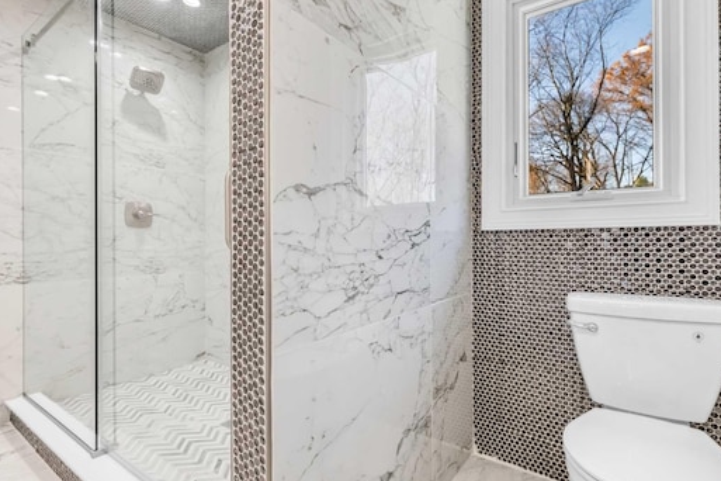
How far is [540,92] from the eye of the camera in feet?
5.48

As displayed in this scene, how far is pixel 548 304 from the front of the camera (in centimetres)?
157

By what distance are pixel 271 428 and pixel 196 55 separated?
2.43 metres

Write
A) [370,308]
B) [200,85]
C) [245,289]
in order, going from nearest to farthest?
[245,289] < [370,308] < [200,85]

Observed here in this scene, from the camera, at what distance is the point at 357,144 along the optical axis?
1054 millimetres

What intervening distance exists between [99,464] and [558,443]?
1760 millimetres

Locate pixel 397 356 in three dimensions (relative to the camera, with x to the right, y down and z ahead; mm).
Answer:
(114, 363, 1205)

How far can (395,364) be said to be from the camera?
47.1 inches

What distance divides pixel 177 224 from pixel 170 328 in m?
0.66

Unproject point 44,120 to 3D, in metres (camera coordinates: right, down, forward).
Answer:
(-1.60, -0.61, 1.94)

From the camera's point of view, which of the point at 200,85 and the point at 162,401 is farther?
the point at 200,85

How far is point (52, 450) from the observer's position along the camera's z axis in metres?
1.50

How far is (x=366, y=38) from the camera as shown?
108 cm

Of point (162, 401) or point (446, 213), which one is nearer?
point (446, 213)

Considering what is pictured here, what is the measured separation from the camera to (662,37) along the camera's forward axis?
55.1 inches

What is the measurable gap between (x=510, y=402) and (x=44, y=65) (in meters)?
2.76

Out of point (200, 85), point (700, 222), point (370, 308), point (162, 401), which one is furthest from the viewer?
point (200, 85)

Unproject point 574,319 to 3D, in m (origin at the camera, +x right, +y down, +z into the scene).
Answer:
(0.75, 0.28, 1.37)

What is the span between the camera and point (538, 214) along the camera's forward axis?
1595 millimetres

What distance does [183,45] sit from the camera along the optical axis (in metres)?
2.39

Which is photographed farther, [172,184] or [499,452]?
[172,184]

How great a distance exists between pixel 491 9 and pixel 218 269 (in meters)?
2.09

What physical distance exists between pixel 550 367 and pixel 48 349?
237 centimetres
